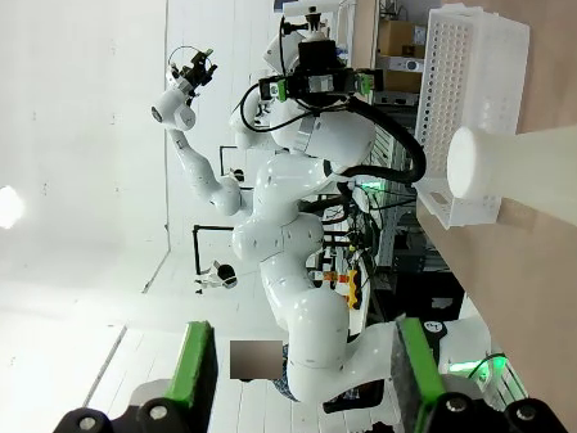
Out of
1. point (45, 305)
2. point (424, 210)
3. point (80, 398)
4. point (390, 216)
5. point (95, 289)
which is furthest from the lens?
point (95, 289)

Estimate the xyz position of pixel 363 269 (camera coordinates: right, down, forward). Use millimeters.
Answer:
(344, 244, 2111)

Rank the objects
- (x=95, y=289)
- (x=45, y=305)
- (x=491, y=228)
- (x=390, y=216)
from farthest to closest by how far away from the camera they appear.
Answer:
(x=95, y=289) → (x=45, y=305) → (x=390, y=216) → (x=491, y=228)

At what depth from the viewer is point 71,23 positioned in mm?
3753

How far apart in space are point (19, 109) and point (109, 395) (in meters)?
2.885

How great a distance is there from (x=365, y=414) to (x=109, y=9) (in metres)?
4.007

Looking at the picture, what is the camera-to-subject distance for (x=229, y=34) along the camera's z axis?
395.5 cm

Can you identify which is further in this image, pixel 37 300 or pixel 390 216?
pixel 37 300

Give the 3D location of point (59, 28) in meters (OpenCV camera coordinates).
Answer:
(-2.163, -1.768, 3.755)

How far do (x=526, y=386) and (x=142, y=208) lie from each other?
455.5cm

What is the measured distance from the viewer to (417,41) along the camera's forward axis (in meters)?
3.612

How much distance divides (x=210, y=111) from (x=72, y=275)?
83.48 inches

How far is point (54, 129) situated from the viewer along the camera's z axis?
4132 millimetres

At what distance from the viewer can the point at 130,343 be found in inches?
139.63

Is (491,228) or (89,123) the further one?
(89,123)

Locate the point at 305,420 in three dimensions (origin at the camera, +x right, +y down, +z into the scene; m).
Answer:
(0.109, 1.350, 2.856)

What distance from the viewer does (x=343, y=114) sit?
0.725 m

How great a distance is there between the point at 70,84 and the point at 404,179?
4.171 meters

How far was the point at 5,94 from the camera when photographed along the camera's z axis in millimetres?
3879

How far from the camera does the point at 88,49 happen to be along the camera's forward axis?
3.888 meters

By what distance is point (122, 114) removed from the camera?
4.203 m

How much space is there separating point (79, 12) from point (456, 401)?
457.1 centimetres

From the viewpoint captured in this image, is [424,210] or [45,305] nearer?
[424,210]
